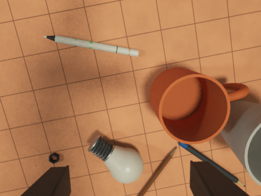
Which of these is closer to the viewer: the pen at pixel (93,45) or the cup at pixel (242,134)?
The cup

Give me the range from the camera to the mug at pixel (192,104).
About 33.2 cm

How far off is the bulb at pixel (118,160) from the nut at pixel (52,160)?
About 10.1 cm

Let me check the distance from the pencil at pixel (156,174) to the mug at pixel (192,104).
About 11.4 cm

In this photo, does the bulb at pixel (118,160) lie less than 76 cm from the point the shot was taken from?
Yep

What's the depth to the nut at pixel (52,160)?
About 34.1 cm

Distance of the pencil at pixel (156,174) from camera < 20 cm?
Nope

